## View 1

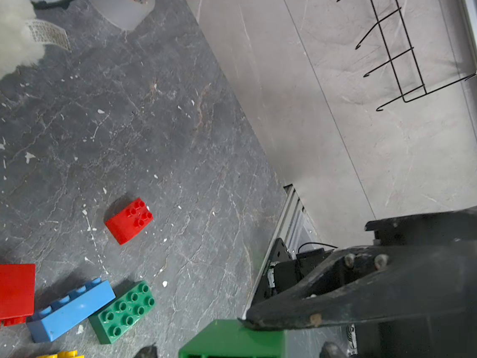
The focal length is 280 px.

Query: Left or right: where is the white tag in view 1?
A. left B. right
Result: A
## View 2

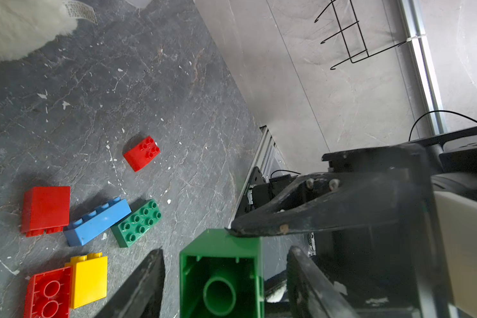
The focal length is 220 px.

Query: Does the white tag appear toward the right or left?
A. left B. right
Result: A
